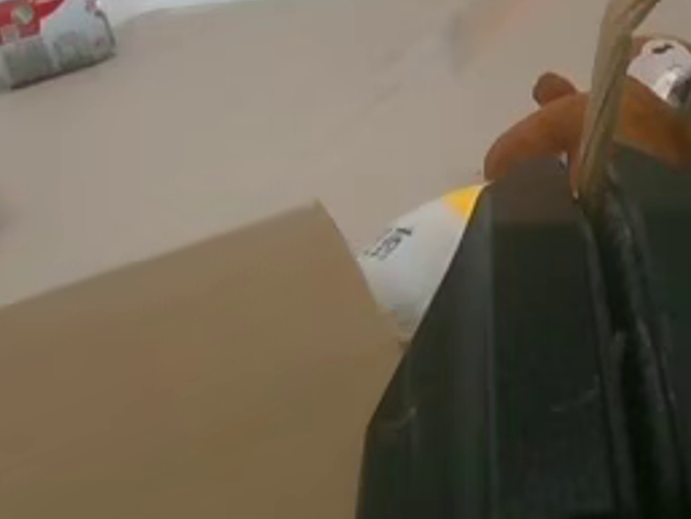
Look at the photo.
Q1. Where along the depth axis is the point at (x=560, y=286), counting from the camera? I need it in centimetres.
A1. About 7.0 centimetres

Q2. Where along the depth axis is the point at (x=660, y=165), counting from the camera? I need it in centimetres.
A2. About 8.1 centimetres

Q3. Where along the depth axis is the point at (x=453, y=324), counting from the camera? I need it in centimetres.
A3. About 7.0 centimetres

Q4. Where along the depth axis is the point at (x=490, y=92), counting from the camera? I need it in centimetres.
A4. About 54.0 centimetres

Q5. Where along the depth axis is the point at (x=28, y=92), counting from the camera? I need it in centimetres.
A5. About 79.2 centimetres

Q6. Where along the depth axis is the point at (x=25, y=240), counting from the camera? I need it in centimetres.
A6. About 52.6 centimetres

